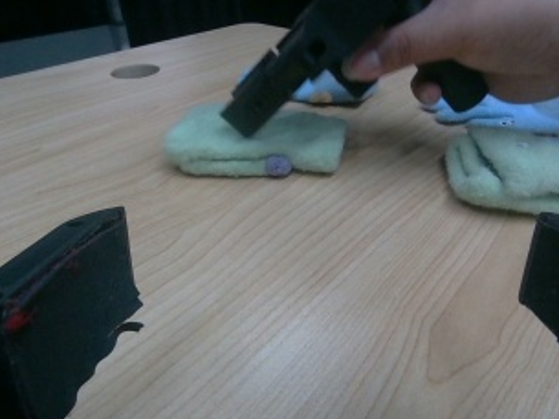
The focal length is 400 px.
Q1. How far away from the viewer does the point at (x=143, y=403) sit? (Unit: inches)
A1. 5.2 in

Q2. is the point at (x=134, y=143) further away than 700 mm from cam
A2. no

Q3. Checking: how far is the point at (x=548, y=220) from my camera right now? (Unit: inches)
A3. 3.2 in

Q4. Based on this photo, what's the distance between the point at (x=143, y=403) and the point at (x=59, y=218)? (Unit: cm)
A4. 12.6 cm

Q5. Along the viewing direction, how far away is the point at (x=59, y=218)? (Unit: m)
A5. 0.215 m

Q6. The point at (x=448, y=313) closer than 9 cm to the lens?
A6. no

